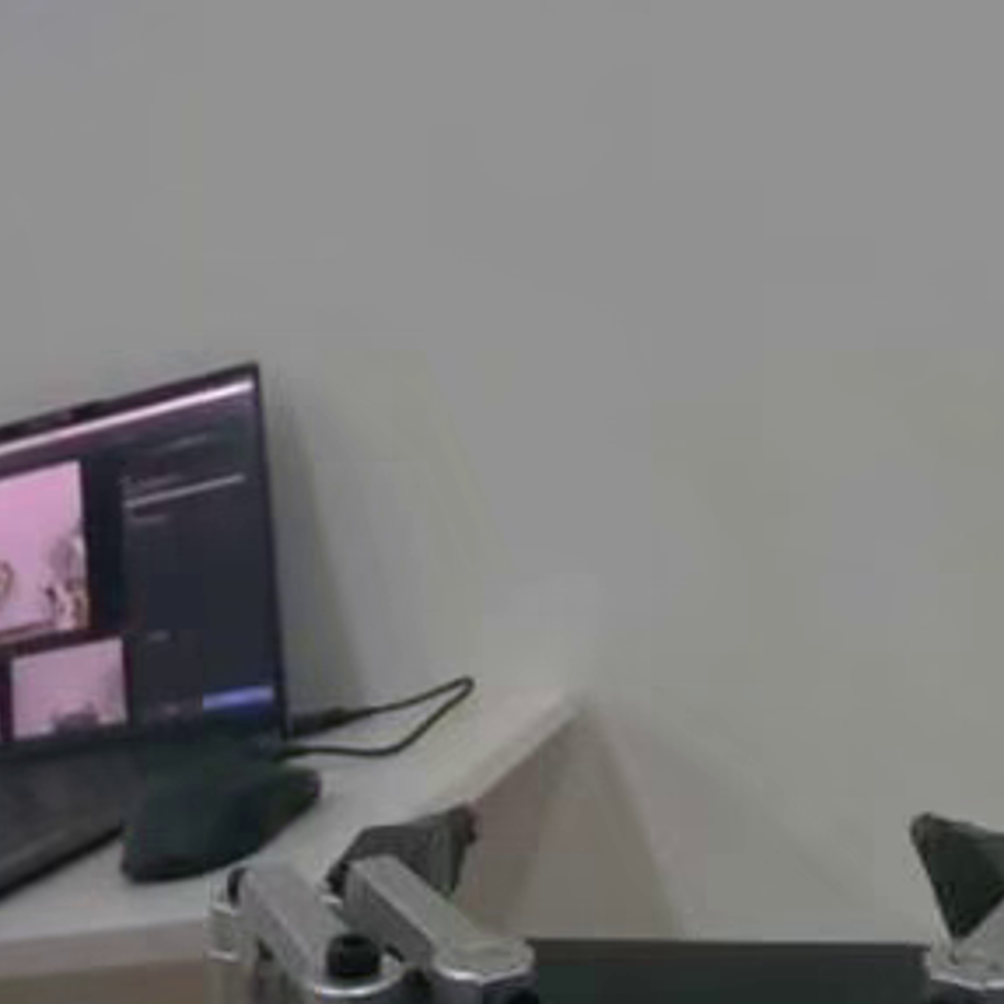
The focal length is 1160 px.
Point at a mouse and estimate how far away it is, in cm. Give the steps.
Pixel: (211, 813)
Edge pixels: (122, 843), (320, 784)
Size in the image = √((320 − 122)² + (843 − 784)²) = 207 px
Physical size ≈ 9.1 cm
Depth = focal length × physical size / size in the image = 1160 × 9.1 / 207 = 51.0 cm
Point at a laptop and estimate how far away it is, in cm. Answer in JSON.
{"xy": [64, 540], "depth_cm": 78.5}
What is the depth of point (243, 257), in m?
0.775
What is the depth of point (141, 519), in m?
0.769
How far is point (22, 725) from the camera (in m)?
0.778
